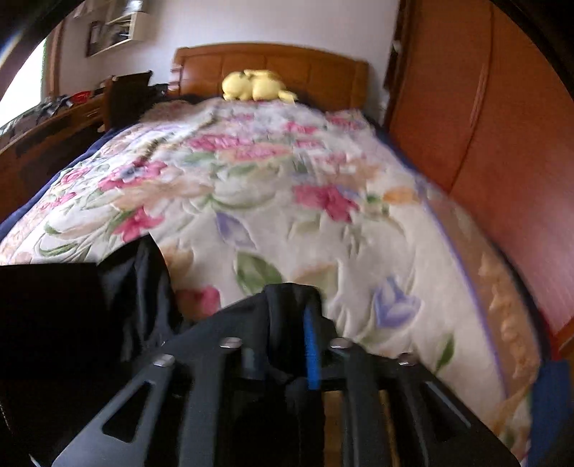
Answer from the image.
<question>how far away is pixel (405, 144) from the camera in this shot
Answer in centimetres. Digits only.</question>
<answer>85.2</answer>
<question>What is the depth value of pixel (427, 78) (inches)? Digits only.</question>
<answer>24.5</answer>
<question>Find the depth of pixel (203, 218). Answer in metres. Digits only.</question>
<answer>0.375</answer>
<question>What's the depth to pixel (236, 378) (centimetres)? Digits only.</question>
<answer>6.3</answer>
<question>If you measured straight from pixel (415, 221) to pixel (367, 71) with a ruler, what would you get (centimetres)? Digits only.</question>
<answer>130.9</answer>
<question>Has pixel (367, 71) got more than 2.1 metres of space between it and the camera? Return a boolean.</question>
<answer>false</answer>
